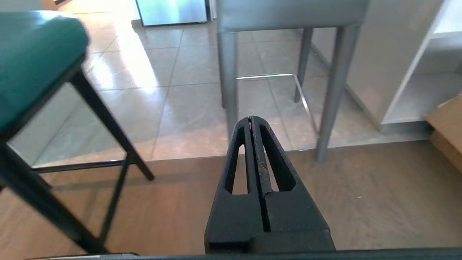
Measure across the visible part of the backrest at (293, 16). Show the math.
Physical size ≈ 37.5 cm
Opposite edges: (217, 16), (365, 16)
Size in pixels = 365 - 217 = 148 px
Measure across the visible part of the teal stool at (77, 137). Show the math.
Physical size ≈ 47.8 cm
Opposite edges: (77, 18), (77, 244)
Size in pixels = 244 - 18 = 226 px
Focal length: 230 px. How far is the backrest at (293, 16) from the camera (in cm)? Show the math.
Distance from the camera = focal length * physical size / size in pixels = 230 * 37.5 / 148 = 58.3 cm
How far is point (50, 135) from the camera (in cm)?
110.0
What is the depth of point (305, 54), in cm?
107.0
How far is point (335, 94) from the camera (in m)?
0.740
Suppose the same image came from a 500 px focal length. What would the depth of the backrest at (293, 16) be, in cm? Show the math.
Distance from the camera = focal length * physical size / size in pixels = 500 * 37.5 / 148 = 126.7 cm
